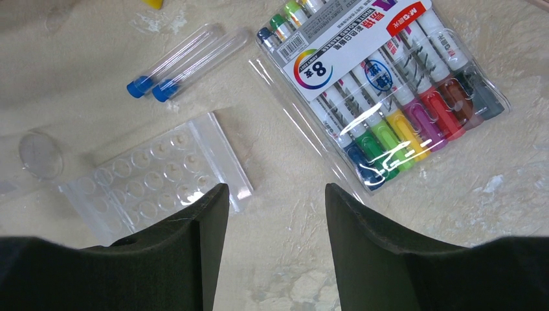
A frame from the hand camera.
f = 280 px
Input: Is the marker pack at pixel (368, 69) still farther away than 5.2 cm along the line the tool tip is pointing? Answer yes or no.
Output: yes
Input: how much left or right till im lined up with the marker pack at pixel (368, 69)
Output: right by 5.9 cm
